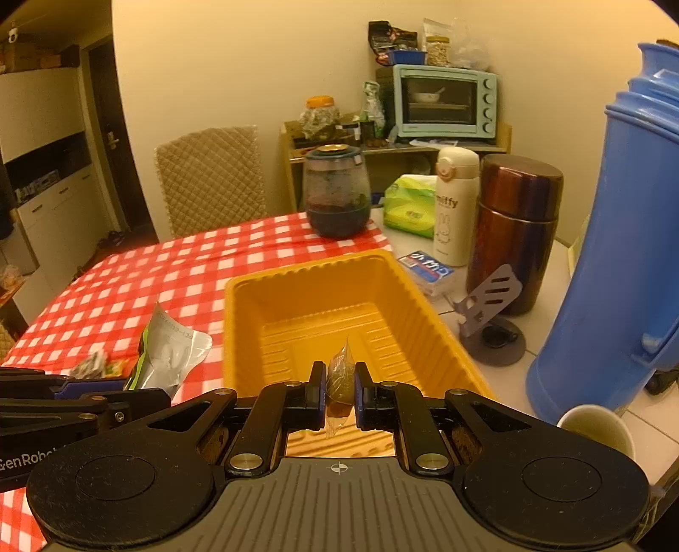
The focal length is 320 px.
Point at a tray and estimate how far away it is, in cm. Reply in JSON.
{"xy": [291, 317], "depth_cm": 41.3}
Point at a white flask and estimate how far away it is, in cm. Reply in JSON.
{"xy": [458, 163], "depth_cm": 39.5}
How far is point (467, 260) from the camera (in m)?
0.481
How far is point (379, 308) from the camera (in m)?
0.414
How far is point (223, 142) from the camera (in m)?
1.074
